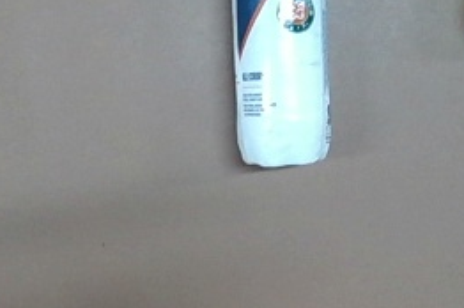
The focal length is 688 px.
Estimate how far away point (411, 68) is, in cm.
58.1
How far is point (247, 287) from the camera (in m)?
0.62
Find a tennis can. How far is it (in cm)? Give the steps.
Position in the image: (280, 23)
Endpoints: (232, 24), (324, 21)
Size in pixels = sqrt((324 - 232)^2 + (24 - 21)^2) = 92 px
True size: about 6.9 cm
Distance from the camera = focal length * true size / size in pixels = 688 * 6.9 / 92 = 51.6 cm
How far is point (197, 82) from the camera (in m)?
0.59
